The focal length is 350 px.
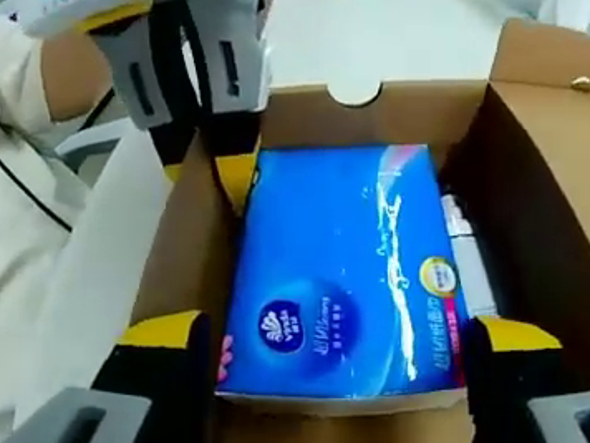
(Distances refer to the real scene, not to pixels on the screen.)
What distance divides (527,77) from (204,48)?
0.556ft

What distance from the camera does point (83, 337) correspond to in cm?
19.4

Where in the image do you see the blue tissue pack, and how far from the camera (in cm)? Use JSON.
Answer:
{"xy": [345, 272], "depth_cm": 13.8}

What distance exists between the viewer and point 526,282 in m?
0.13

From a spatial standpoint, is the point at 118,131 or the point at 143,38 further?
the point at 118,131

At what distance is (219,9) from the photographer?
0.394 feet

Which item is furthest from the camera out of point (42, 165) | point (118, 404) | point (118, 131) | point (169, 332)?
point (118, 131)

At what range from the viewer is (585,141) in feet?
0.40

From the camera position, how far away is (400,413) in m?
0.15

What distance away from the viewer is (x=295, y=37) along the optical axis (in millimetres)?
430

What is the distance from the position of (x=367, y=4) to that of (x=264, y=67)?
0.49 meters

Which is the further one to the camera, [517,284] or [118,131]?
[118,131]

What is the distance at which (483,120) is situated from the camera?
0.541ft

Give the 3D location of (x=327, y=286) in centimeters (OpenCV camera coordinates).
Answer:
(1.2, 2.5, 13.5)

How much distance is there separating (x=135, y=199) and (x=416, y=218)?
21.7 centimetres

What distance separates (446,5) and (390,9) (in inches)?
4.43

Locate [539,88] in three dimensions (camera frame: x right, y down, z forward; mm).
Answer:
(137, -70, 151)

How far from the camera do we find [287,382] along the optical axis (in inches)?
4.49
